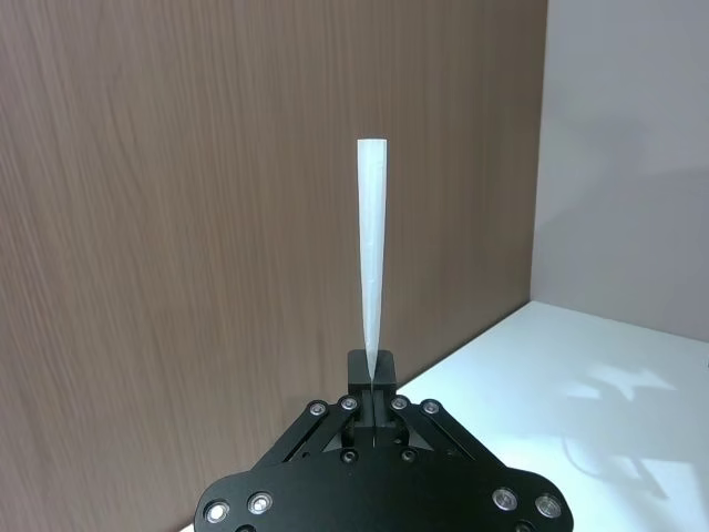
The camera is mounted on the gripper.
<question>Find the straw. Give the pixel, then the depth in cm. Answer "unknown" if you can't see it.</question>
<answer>x=372, y=266, 15 centimeters</answer>
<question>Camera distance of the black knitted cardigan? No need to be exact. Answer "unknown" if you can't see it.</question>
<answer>unknown</answer>
